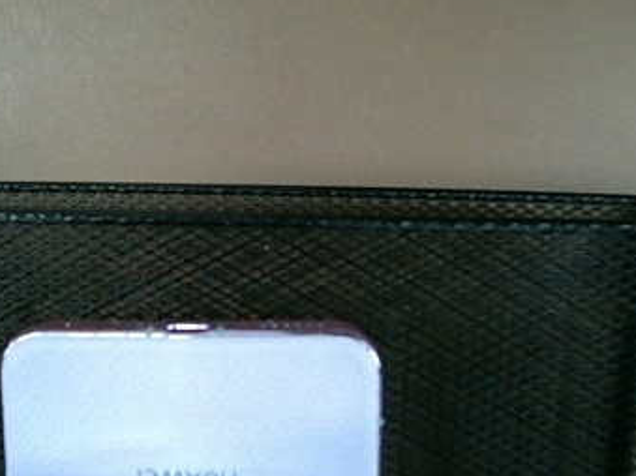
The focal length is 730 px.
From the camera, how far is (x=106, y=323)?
0.474 feet

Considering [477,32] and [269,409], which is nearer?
[269,409]

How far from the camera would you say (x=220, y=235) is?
0.23 meters

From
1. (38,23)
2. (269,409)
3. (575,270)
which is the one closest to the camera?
(269,409)

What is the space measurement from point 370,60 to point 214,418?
0.430 ft

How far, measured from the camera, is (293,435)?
0.14 m

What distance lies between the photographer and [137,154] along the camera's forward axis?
0.23 m

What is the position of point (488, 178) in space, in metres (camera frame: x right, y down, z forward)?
(0.053, -0.019, 0.236)

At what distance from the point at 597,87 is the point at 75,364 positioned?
180mm

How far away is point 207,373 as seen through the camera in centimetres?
13.9

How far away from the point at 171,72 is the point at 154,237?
0.05 metres

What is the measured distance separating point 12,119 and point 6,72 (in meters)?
0.01

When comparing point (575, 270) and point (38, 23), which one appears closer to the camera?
point (38, 23)

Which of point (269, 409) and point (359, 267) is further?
point (359, 267)

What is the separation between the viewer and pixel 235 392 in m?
0.14

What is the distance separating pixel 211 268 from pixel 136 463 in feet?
0.32

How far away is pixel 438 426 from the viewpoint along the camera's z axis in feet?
0.80

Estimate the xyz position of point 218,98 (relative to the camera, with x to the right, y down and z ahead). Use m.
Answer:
(-0.031, -0.043, 0.226)

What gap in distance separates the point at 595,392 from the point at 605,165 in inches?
2.92

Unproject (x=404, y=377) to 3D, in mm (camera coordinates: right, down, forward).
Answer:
(28, 46, 241)

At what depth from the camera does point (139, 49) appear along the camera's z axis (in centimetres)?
22.2

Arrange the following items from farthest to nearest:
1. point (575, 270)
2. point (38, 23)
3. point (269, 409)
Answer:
point (575, 270)
point (38, 23)
point (269, 409)

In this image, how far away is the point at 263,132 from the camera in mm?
228
